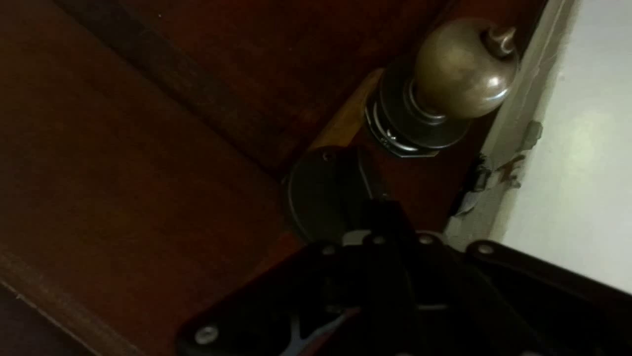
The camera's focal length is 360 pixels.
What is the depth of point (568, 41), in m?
0.304
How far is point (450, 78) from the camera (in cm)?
18.4
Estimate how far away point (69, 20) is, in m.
0.186
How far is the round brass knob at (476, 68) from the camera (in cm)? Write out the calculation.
Actual size: about 5.1 cm
Edge pixels: (414, 68), (517, 68)
Size in pixels = 517 - 414 = 103 px
Distance = focal length * actual size / size in pixels = 360 * 5.1 / 103 = 17.8 cm
